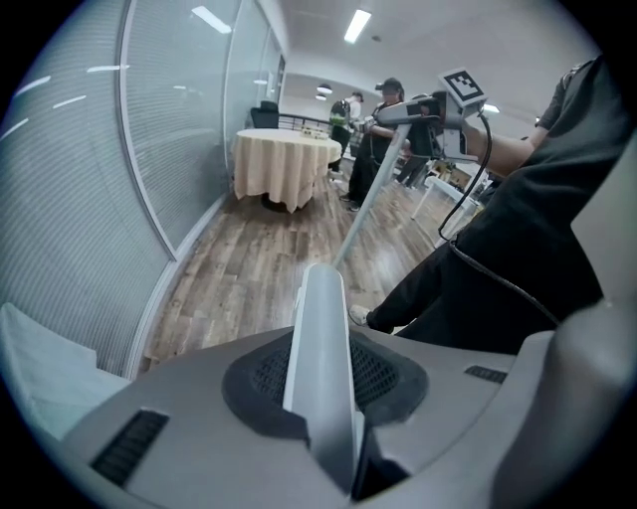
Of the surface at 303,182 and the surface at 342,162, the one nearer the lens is the surface at 303,182.
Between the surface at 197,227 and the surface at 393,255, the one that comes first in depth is the surface at 197,227.
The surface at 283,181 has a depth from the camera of 1.11 m.
